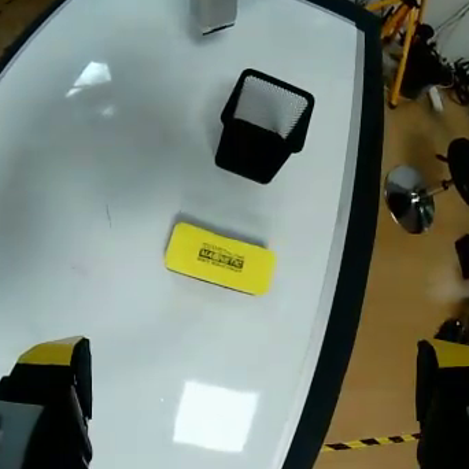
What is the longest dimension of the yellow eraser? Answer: 110 millimetres
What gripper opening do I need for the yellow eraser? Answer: 48 millimetres
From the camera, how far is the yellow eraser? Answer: 284 millimetres
